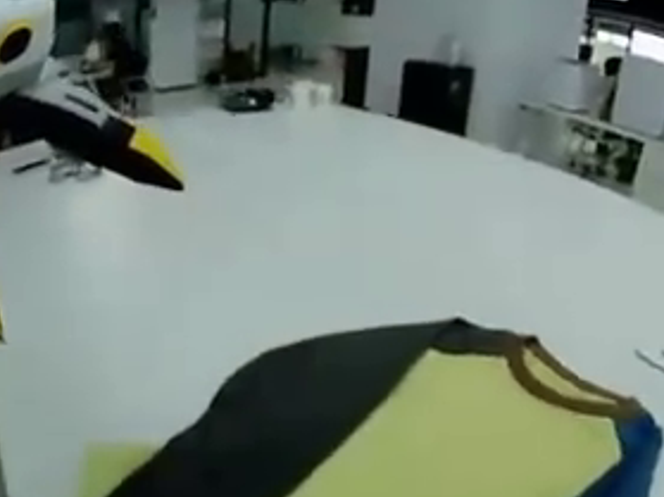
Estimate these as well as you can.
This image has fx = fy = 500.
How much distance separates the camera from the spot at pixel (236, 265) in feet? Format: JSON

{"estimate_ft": 2.0}

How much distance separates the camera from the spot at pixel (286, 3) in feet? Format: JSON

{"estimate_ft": 20.5}

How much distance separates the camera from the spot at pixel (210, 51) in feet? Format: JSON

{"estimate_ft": 21.0}

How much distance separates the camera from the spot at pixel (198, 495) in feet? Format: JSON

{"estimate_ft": 1.0}

